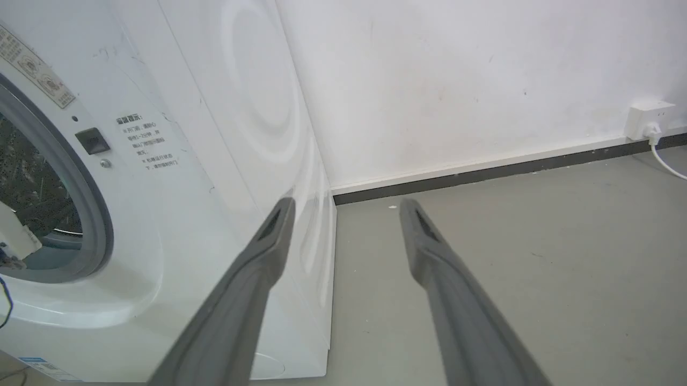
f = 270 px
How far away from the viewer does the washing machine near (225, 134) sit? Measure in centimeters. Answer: approximately 26.8 centimeters
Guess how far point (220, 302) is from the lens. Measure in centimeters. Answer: approximately 6.6 centimeters
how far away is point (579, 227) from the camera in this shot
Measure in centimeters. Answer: approximately 60.2 centimeters
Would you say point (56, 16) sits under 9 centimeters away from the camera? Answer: no
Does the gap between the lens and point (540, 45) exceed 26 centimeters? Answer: yes
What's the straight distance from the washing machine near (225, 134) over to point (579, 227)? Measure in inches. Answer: approximately 30.4 inches
